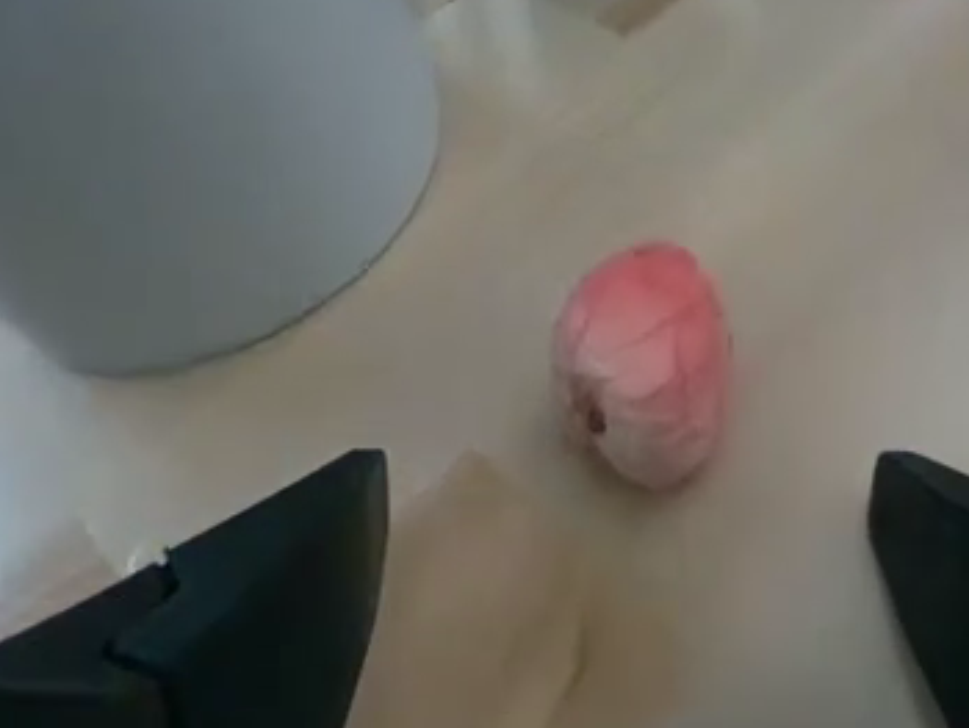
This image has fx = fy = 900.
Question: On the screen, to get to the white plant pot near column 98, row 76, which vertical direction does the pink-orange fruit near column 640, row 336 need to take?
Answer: Up

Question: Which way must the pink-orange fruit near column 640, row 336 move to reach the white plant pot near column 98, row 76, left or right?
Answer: Left

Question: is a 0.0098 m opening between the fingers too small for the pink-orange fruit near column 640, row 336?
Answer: Yes

